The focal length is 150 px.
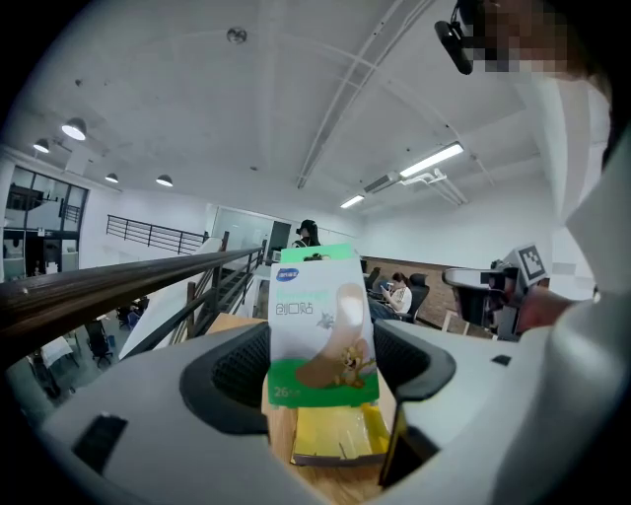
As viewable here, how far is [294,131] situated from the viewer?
250.8 centimetres

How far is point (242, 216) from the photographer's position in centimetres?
566.8

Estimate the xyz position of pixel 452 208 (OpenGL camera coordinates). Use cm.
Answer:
(300.6, 96.6, -258.9)

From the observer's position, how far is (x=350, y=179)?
385.4 centimetres

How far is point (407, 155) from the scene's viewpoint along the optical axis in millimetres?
2335

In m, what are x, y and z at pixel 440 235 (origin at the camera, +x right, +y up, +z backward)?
(2.810, 0.379, -2.837)

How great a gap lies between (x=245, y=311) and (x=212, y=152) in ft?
14.438

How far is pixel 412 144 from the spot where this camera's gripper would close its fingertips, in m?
3.222

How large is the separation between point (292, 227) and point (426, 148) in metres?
5.098

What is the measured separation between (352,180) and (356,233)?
237.9 cm

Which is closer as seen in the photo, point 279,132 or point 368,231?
point 279,132

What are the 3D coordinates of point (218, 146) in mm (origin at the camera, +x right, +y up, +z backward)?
(-2612, 2789, -3022)

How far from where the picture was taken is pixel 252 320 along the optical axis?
65.7 cm

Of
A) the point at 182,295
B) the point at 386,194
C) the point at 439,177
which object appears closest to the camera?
the point at 439,177

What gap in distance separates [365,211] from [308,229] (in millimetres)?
4582

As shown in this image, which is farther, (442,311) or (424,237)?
(424,237)

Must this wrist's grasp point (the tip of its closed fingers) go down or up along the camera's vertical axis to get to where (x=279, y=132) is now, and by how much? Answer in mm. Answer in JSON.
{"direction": "up", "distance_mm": 2536}

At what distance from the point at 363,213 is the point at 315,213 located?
199.9 cm

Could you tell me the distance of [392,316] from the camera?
163.3 cm

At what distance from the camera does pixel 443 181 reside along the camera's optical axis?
2.018m

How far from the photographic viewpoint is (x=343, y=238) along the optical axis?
5643mm

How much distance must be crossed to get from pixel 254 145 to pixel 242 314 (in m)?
3.712

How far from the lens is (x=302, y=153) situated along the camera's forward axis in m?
3.232

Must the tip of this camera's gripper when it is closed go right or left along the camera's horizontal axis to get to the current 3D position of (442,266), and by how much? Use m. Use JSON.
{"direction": "right", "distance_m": 2.751}

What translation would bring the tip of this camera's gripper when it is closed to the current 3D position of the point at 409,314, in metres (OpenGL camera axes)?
(1.192, -0.759, -1.566)

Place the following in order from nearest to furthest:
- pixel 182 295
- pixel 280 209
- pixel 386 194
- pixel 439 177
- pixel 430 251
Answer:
1. pixel 439 177
2. pixel 182 295
3. pixel 430 251
4. pixel 386 194
5. pixel 280 209

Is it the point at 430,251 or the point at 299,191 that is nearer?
the point at 430,251
